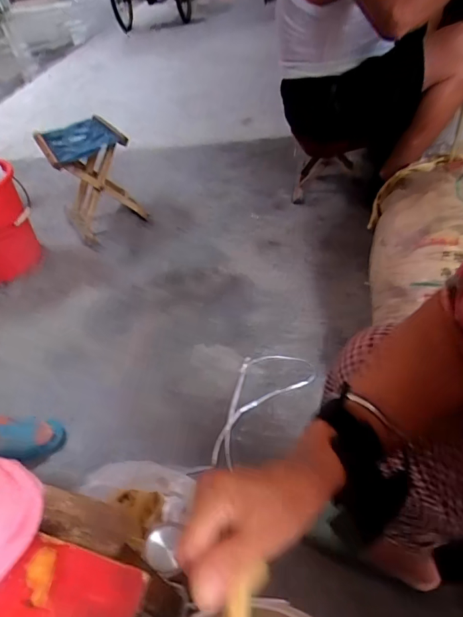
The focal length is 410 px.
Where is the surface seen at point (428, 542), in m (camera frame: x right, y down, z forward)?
(0.258, 0.307, 0.540)

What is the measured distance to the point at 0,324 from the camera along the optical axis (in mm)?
1228

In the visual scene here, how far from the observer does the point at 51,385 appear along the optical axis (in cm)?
98.8

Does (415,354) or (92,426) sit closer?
(415,354)

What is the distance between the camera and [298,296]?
44.10 inches

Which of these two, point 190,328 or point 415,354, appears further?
point 190,328

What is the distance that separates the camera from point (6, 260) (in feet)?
4.273

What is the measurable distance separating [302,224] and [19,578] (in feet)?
4.041

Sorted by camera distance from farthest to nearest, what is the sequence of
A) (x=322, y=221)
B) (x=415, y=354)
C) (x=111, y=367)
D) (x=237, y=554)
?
(x=322, y=221) → (x=111, y=367) → (x=415, y=354) → (x=237, y=554)

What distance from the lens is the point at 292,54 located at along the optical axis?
3.882 ft

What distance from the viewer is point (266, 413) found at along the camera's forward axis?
0.872 meters

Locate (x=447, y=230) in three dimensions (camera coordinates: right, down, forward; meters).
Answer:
(0.447, -0.161, 0.851)

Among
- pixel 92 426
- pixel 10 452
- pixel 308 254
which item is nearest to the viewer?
pixel 10 452

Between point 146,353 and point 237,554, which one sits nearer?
point 237,554

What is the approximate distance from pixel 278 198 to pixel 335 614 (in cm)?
123.0

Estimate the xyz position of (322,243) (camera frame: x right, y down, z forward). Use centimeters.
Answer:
(28.5, -20.5, 129.2)

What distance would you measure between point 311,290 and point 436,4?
72.0 centimetres

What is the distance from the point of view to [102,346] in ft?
3.486

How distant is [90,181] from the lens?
1339 mm

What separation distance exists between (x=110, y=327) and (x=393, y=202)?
803 millimetres

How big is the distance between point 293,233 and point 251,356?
0.513 metres

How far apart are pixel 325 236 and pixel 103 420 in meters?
0.863

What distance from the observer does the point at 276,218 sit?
1.417 metres
